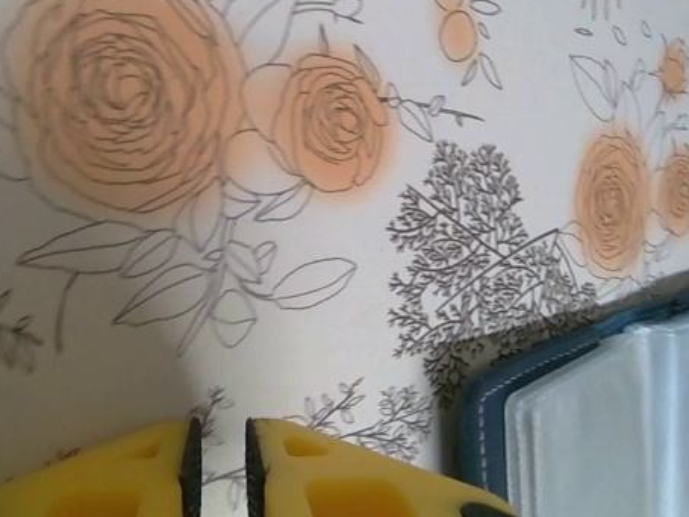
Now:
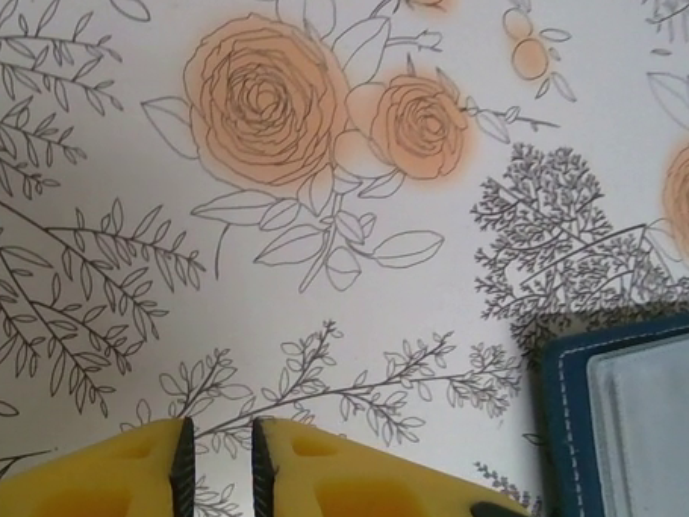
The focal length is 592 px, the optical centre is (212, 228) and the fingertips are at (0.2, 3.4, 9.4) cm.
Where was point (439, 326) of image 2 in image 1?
[347, 374]
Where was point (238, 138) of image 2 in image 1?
[89, 147]
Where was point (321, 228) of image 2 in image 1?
[206, 266]
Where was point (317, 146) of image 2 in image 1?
[201, 154]
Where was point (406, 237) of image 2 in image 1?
[313, 268]
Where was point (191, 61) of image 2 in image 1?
[14, 28]
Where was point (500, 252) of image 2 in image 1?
[416, 275]
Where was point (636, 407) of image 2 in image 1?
[548, 443]
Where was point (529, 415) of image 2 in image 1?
[437, 460]
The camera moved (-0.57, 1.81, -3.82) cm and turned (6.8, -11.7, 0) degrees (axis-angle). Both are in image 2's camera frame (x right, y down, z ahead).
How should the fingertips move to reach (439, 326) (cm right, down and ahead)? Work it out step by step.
Match in image 1: (347, 374)
Lens distortion: small
With the camera's turn undone = (347, 374) rotated by (-6.8, 11.7, 0) degrees = (491, 465)
Parallax in y = 465 - 326 = 139 px
Pixels from centre = 465 - 228 = 237 px
Depth = (focal length * move down - pixels from centre * move ahead) / parallax = (592 * 1.81 - 237 * (-3.82)) / 139 = (1071.52 - (-905.34)) / 139 = 1976.86 / 139 = 14.2 cm
Right of the camera = (x - centre x) * depth / focal length = (439 - 212) * 14.2 / 592 = 5.4 cm
Down from the camera = (y - centre y) * depth / focal length = (326 - 228) * 14.2 / 592 = 2.4 cm
From the fingertips = (right, down, depth) - fingertips = (5.4, 2.4, 14.2) - (0.2, 3.4, 9.4) = (5.2, -1.0, 4.8) cm
If I closed now, would that point be between the fingertips? no
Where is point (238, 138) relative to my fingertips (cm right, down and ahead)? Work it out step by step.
Match in image 1: (89, 147)
Lens distortion: small
With the camera's turn undone = (89, 147) rotated by (-6.8, 11.7, 0) degrees = (212, 219)
Parallax in y = 219 - 138 = 81 px
Pixels from centre = 219 - 228 = -9 px
Depth = (focal length * move down - pixels from centre * move ahead) / parallax = (592 * 1.81 - (-9) * (-3.82)) / 81 = (1071.52 - 34.38) / 81 = 1037.14 / 81 = 12.8 cm
Right of the camera = (x - centre x) * depth / focal length = (238 - 212) * 12.8 / 592 = 0.6 cm
Down from the camera = (y - centre y) * depth / focal length = (138 - 228) * 12.8 / 592 = -1.9 cm
From the fingertips = (right, down, depth) - fingertips = (0.6, -1.9, 12.8) - (0.2, 3.4, 9.4) = (0.4, -5.3, 3.4) cm
If I closed now, would that point be between the fingertips? no
